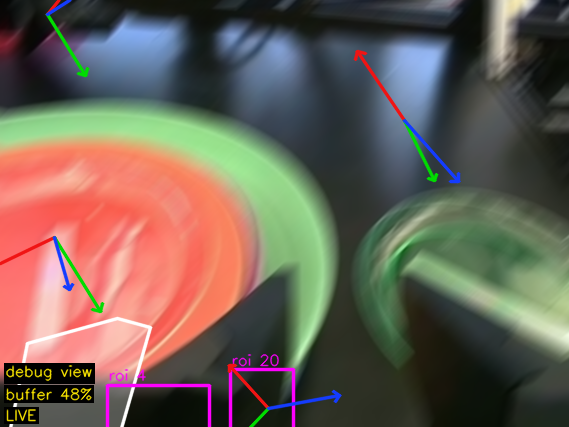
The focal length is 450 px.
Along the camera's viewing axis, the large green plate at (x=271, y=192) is 10.9 inches out.
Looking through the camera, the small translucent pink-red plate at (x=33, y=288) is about 8.2 inches away.
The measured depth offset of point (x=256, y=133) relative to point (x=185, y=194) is 5.0 inches.
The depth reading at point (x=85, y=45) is 18.8 inches.
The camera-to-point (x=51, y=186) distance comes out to 10.2 inches.
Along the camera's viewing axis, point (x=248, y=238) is 9.0 inches out.
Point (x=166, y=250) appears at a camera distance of 8.8 inches.
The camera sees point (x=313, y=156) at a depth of 14.2 inches.
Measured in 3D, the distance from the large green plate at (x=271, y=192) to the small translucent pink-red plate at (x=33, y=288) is 5.3 inches.
